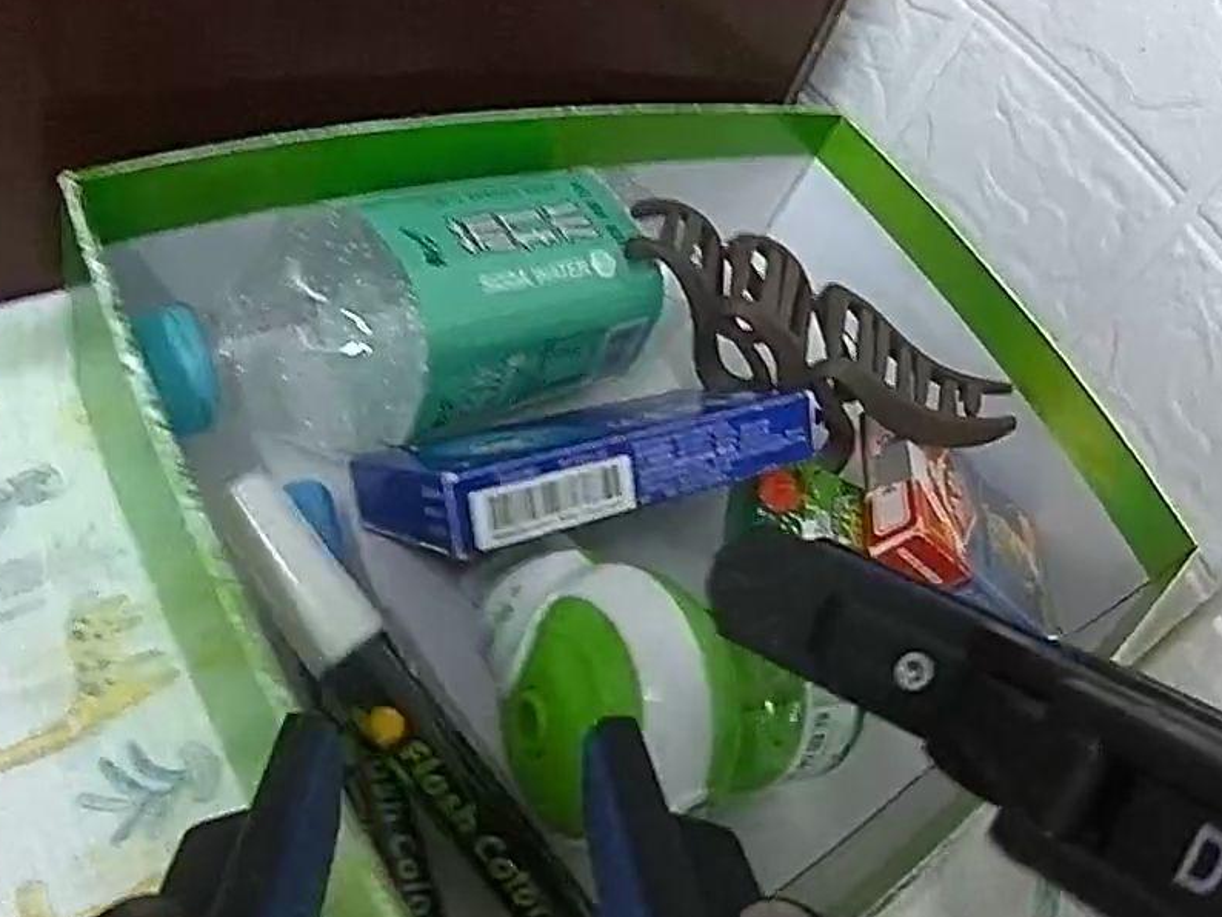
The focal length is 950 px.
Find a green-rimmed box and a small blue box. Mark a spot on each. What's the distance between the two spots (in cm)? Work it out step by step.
Green-rimmed box: pixel (165, 225), depth ≈ 20.8 cm
Small blue box: pixel (542, 476), depth ≈ 20.0 cm
Gap across the image ≈ 10.6 cm
Depth gap = 20.8 − 20.0 = 0.8 cm
Total distance = √(gap across the image² + depth gap²) = √(10.6² + 0.8²) = 10.6 cm
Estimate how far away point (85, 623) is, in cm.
20.9
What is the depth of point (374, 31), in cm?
20.3
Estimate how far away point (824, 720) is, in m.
0.186
